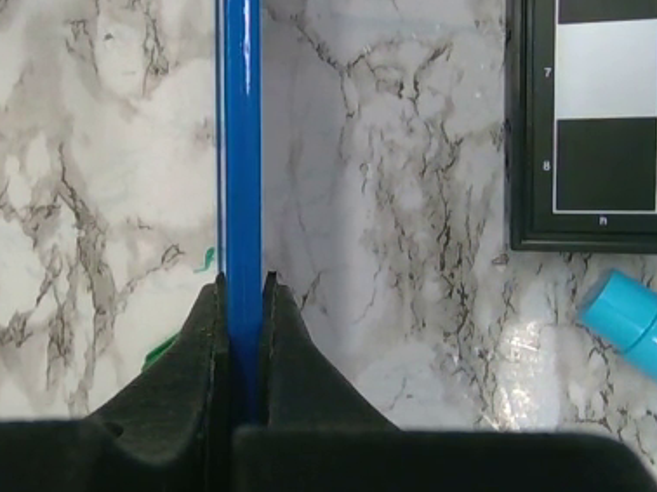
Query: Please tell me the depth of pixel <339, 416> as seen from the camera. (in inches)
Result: about 3.3 in
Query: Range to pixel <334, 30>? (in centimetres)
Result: about 29.8 cm
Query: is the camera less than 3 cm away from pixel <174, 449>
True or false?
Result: false
